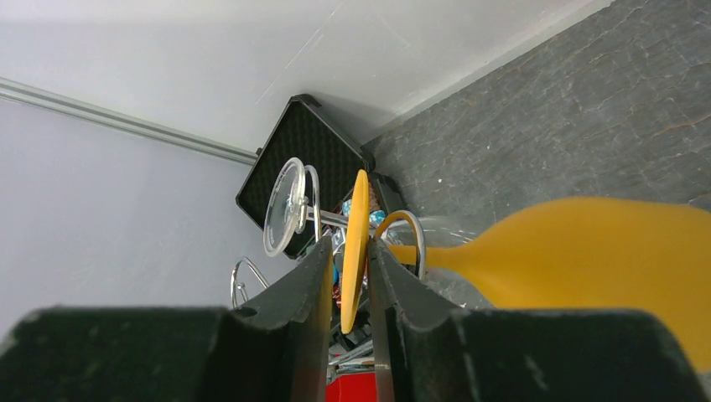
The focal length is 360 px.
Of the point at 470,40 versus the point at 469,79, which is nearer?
the point at 470,40

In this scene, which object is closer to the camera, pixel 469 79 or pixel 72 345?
pixel 72 345

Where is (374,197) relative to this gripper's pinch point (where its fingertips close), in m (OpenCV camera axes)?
(0.038, -0.026, 0.492)

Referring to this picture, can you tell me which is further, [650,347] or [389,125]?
[389,125]

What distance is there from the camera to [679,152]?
0.345 m

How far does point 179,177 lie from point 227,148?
0.140 metres

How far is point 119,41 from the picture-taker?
59.0 cm

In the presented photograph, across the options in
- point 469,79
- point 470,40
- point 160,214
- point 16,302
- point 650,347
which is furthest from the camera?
point 160,214

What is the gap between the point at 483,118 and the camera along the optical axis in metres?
0.551

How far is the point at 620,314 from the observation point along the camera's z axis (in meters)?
0.035

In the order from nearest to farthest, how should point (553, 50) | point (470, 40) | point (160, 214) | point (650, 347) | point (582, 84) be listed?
point (650, 347), point (582, 84), point (553, 50), point (470, 40), point (160, 214)

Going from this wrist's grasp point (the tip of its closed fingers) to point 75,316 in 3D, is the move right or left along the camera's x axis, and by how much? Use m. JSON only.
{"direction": "left", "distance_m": 0.025}

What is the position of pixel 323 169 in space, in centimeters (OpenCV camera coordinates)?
(-6.2, -6.7, 74.0)

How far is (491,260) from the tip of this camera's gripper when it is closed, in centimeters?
8.2

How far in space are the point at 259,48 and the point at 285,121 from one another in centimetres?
15.8

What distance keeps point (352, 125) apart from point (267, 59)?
0.242 m

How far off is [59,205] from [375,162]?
0.640 meters

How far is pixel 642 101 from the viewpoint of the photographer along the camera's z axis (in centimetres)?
38.0

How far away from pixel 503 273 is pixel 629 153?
30.7cm

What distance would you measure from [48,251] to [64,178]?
0.149 metres

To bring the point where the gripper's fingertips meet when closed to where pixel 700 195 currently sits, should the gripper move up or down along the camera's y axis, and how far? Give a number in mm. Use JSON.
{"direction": "up", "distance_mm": 23}

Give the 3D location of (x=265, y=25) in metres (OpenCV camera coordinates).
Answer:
(-0.134, -0.268, 0.546)

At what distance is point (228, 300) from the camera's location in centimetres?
88.1

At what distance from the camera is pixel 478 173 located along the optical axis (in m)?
0.536

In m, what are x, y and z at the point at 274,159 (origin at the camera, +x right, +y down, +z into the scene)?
(-0.168, -0.091, 0.770)

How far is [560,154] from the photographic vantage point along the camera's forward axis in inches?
17.33

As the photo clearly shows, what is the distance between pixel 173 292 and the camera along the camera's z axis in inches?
32.00
